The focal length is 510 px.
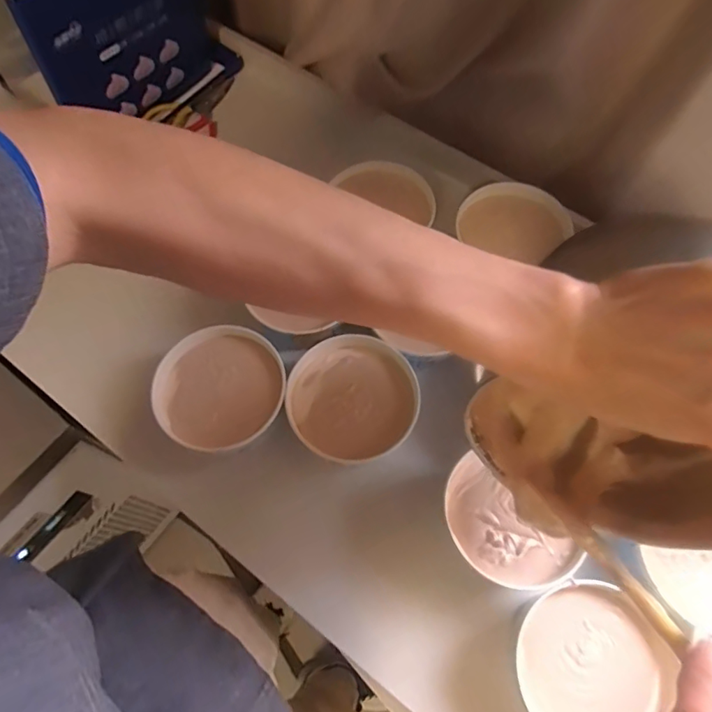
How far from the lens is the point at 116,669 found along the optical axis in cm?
35.5

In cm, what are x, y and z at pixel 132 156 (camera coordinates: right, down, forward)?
(-9.3, -8.3, 21.4)

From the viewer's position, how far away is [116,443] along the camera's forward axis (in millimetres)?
832

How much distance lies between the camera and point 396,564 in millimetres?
628

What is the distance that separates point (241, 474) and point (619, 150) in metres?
0.694

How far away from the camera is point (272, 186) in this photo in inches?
9.23

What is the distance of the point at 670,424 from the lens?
0.238m

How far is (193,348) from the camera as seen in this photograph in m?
0.649

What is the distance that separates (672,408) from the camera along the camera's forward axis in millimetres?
234

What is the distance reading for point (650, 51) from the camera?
651 millimetres

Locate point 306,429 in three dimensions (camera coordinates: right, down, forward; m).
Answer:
(-0.059, 0.089, 0.618)

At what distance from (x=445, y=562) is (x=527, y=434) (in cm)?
23.4

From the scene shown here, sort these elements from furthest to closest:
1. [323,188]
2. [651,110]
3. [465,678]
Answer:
[651,110] → [465,678] → [323,188]

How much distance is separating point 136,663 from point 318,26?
891 mm

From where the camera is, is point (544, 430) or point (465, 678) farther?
point (465, 678)

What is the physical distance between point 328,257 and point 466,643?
532 millimetres

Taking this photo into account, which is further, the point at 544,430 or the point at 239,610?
the point at 239,610

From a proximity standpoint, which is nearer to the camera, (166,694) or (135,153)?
(135,153)

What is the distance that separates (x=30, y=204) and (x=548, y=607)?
1.843 ft

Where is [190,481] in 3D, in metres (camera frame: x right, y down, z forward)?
(-0.208, 0.159, 0.647)

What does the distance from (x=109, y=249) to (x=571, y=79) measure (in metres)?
0.721

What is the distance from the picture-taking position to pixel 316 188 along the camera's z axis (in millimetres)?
243

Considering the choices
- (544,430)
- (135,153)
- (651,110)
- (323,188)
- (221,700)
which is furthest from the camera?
(651,110)
